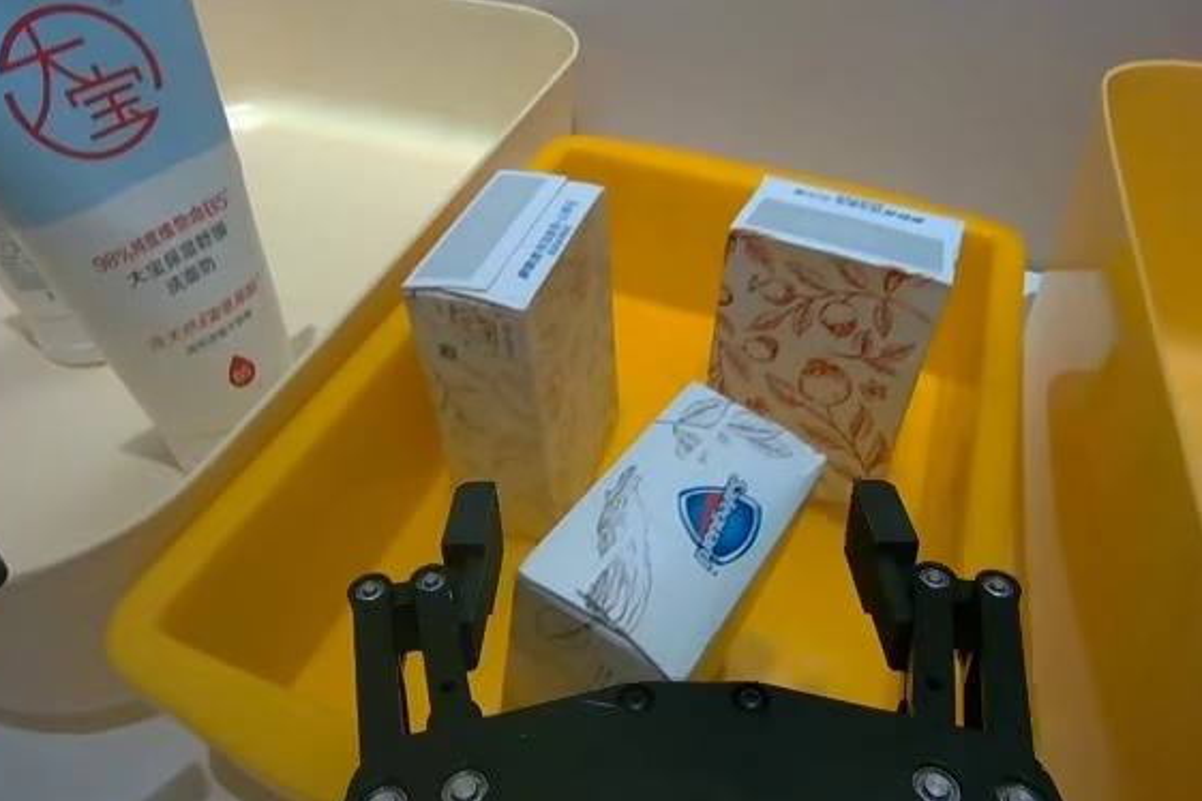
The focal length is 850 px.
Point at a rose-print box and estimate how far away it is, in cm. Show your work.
Pixel: (838, 277)
Endpoints: (718, 301), (919, 368)
Size in the image = √((919 − 718)² + (368 − 301)²) = 212 px
True size ≈ 6.0 cm
Distance = focal length × true size / size in the image = 850 × 6.0 / 212 = 24.1 cm
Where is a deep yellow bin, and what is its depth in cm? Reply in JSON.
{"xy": [232, 630], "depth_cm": 19.9}
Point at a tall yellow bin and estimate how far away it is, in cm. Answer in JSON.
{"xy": [1115, 592], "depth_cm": 17.9}
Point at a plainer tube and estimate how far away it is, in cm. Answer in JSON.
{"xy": [80, 114], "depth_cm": 21.3}
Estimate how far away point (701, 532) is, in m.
0.156
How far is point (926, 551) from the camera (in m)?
0.256
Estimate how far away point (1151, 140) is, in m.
0.306
